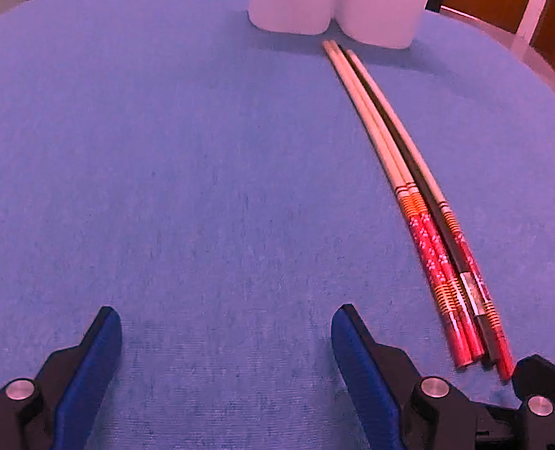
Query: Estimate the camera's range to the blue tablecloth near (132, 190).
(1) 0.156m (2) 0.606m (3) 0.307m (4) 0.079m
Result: 1
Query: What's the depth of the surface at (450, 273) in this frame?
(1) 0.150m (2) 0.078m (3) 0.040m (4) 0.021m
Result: 1
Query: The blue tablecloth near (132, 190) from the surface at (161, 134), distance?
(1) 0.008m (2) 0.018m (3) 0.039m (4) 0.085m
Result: 3
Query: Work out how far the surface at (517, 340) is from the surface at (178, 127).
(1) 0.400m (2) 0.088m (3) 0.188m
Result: 3
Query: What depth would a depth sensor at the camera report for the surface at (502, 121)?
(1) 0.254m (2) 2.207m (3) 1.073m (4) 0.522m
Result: 1
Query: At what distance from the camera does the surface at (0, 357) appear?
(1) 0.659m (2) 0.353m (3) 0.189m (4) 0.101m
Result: 4
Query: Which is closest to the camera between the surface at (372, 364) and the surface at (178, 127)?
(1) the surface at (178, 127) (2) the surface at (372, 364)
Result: 2
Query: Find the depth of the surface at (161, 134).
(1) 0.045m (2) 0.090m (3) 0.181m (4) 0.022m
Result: 3
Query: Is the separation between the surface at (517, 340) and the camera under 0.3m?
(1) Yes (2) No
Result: 1
